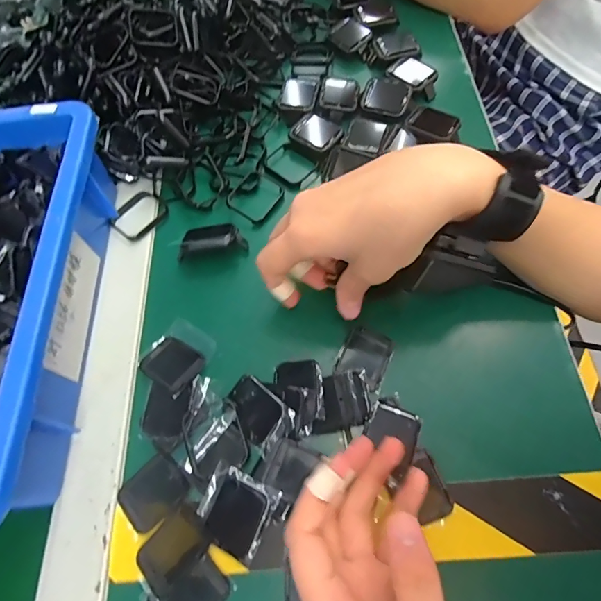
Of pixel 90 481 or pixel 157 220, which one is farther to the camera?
pixel 157 220

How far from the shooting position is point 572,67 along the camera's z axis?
56.9 centimetres

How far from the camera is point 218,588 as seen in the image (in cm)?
23.0

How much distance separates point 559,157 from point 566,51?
141 millimetres

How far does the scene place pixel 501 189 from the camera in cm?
21.5

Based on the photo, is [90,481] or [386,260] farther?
[90,481]

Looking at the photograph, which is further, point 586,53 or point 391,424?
point 586,53

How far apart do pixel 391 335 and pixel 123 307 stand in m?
0.201

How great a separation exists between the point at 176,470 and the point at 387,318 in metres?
0.172

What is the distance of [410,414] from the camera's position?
0.871 feet

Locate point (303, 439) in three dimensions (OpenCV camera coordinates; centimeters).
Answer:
(0.2, 8.7, 25.8)

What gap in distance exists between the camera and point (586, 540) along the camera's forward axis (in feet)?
0.756

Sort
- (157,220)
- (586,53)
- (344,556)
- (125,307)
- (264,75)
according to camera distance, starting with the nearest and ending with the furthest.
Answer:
(344,556) < (125,307) < (157,220) < (264,75) < (586,53)

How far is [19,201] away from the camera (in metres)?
0.300

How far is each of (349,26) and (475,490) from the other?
443 millimetres

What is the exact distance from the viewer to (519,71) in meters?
0.608

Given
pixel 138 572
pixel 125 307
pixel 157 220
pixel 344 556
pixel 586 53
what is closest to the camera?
pixel 344 556

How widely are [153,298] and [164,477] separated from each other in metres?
0.132

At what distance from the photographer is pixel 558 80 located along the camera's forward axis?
0.577 m

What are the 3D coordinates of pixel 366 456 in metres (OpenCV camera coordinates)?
(0.035, 0.084, 0.222)

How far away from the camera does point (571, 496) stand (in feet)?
0.788

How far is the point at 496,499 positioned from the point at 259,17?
0.464m

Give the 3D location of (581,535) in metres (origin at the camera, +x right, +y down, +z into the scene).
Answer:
(0.157, 0.131, 0.232)
